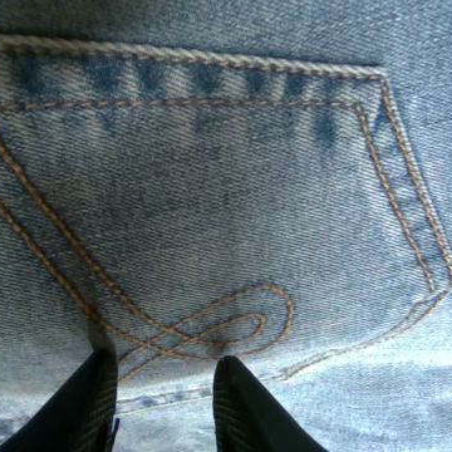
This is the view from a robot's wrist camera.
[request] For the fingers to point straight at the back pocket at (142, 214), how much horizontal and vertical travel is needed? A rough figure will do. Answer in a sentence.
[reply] I'd say 0 centimeters to the left and 4 centimeters up.
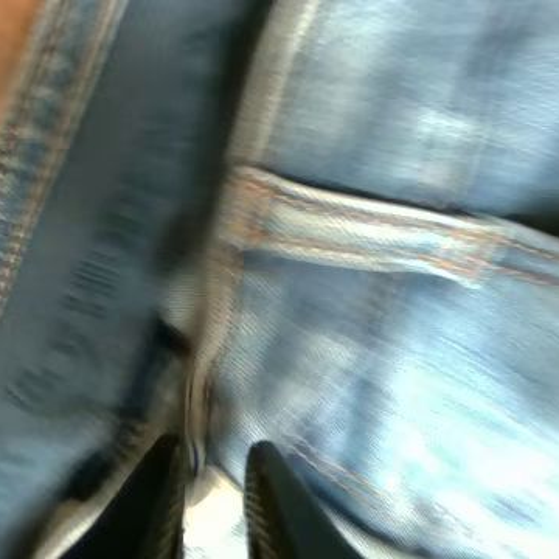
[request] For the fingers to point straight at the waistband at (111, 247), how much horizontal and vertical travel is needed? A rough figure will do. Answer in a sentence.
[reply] I'd say 2 centimeters to the left and 3 centimeters up.
